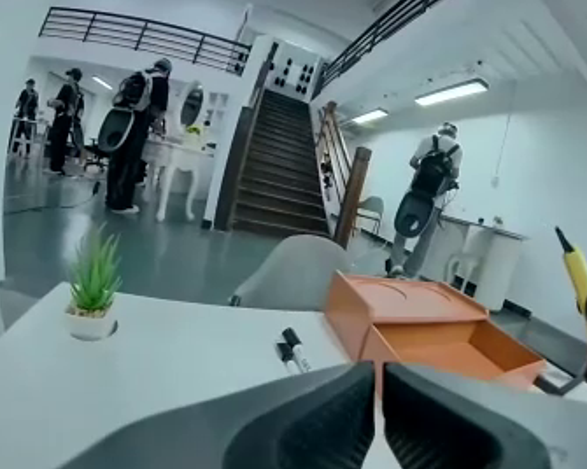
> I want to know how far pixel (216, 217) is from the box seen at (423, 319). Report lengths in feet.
9.0 feet
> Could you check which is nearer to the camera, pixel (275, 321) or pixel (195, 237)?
pixel (275, 321)
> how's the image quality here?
It's well lit but a bit soft, with wide-angle distortion bending the edges of the scene.
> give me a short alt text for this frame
Gripper view of a white table in a large room with a staircase and people wearing backpacks in the background.
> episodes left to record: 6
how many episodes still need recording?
There are 6 episodes left to record.
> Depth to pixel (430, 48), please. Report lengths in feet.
7.4 feet
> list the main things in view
A potted plant, markers, an orange box, a white table, a grey chair, a staircase, several people with backpacks, and the dark gripper fingers.
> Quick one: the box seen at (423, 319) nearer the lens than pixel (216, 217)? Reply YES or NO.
YES
